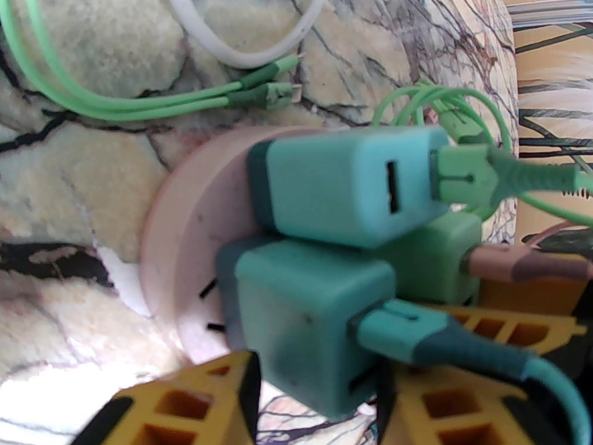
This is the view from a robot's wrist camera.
If the round pink socket were slid sideways to the nearer side edge of the photo, which edge would it reach, left or right? -> Left
If a text caption were centered exactly between the dark teal plug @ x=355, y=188 and the round pink socket, on which side of the caption would the round pink socket be: left or right? -> Left
